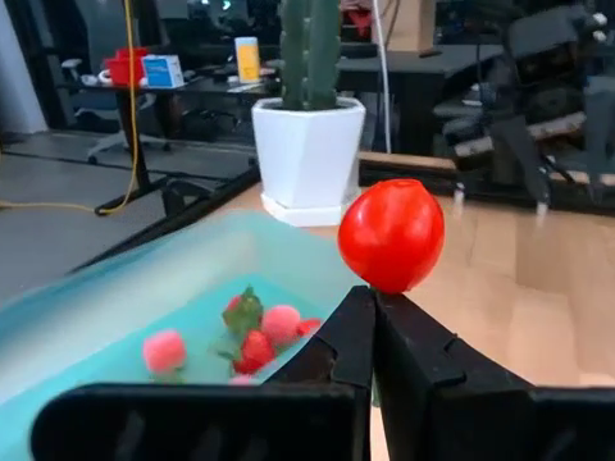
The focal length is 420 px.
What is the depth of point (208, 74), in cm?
236.6
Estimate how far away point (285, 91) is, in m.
0.499
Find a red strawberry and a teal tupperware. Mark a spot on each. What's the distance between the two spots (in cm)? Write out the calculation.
Red strawberry: at (258, 352), depth ≈ 29.7 cm
Teal tupperware: at (55, 341), depth ≈ 31.8 cm
Gap across the image ≈ 16.1 cm
Depth gap = 31.8 - 29.7 = 2.1 cm
Straight-line distance = sqrt(gap across the image^2 + depth gap^2) = sqrt(16.1^2 + 2.1^2) = 16.2 cm
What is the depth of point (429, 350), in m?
0.069
